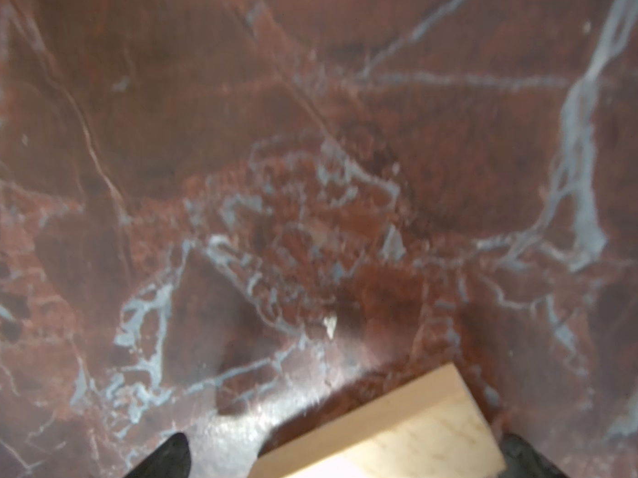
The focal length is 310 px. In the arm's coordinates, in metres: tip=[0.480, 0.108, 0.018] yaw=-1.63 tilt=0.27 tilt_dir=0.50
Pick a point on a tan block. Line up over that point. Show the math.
Tan block: at (373, 462)
Spot straight below the gripper: (337, 447)
Gap right in the image ≈ 0.011 m
Gap up in the image ≈ 0.004 m
Image right, in the arm's axes = (cos(yaw), sin(yaw)) = (cos(-1.63), sin(-1.63)) = (-0.059, -0.998)
Image up, in the arm's axes = (-sin(yaw), cos(yaw)) = (0.998, -0.059)
Move = gap right * image right + gap up * image up = 0.011 * (-0.059, -0.998) + 0.004 * (0.998, -0.059) = (0.003, -0.011) m
Target = tip + move = (0.480, 0.108) + (0.003, -0.011) = (0.483, 0.097) m
Distance to move = sqrt(0.003^2 + (-0.011)^2) = 0.011 m
Lined up before the move (within 0.02 m)? 0.011 < 0.02, so yes
